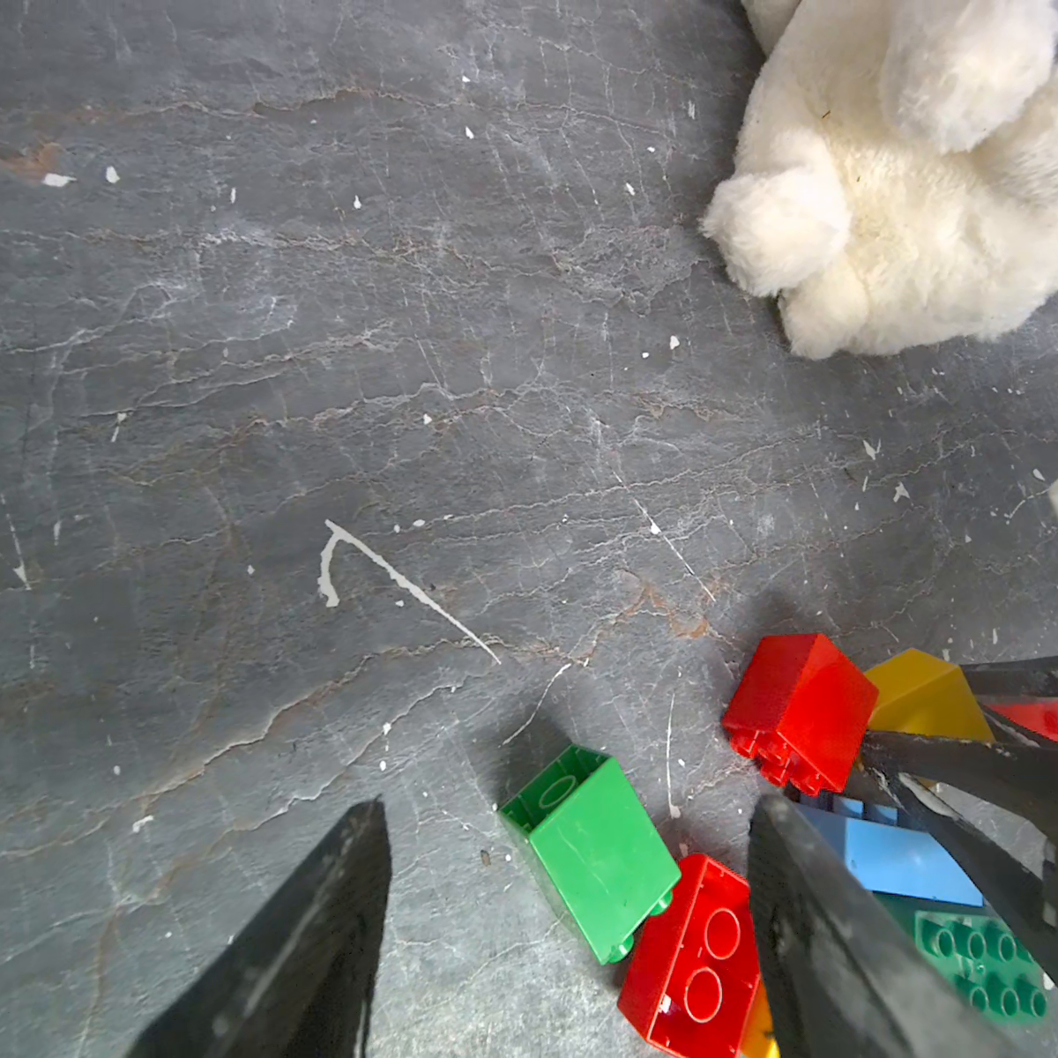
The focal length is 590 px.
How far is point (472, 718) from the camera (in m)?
0.191
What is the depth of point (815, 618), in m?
0.252
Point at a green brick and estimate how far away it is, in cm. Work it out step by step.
Location: (594, 852)
Edge pixels: (548, 881), (650, 819)
Size in pixels = √((650 - 548)² + (881 - 819)²) = 119 px
True size ≈ 3.3 cm
Distance = focal length × true size / size in pixels = 590 × 3.3 / 119 = 16.4 cm
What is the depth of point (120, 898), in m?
0.150
